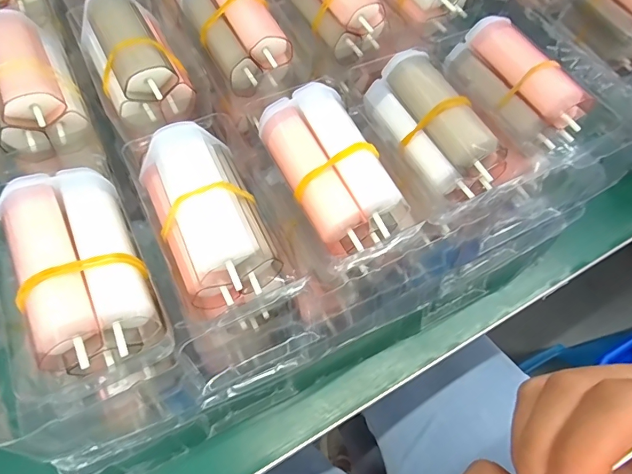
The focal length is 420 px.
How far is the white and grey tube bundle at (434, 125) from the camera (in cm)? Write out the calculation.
Edges: (383, 67), (489, 189)
True size: about 7.2 cm
Apparent size = sqrt((489 - 383)^2 + (189 - 67)^2) = 162 px
Depth = focal length * true size / apparent size = 420 * 7.2 / 162 = 18.7 cm
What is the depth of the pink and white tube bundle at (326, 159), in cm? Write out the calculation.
Edges: (292, 93), (380, 242)
True size: about 6.9 cm
Apparent size = sqrt((380 - 292)^2 + (242 - 93)^2) = 173 px
Depth = focal length * true size / apparent size = 420 * 6.9 / 173 = 16.8 cm
